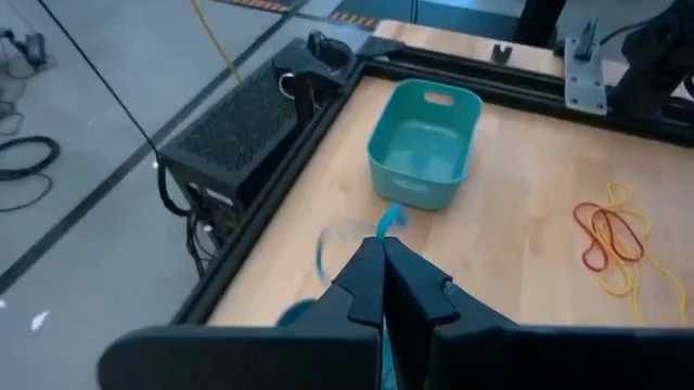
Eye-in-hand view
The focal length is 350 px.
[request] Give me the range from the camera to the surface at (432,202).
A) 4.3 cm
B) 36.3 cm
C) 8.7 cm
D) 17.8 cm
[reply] B
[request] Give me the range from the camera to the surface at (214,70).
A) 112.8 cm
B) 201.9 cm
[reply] B
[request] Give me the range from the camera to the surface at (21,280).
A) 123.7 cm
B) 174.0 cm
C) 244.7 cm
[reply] A
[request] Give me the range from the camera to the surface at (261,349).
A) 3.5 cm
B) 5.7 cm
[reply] A
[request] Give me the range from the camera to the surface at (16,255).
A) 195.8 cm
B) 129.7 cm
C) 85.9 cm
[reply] B
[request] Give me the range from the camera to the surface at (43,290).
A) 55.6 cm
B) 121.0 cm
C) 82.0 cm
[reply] B
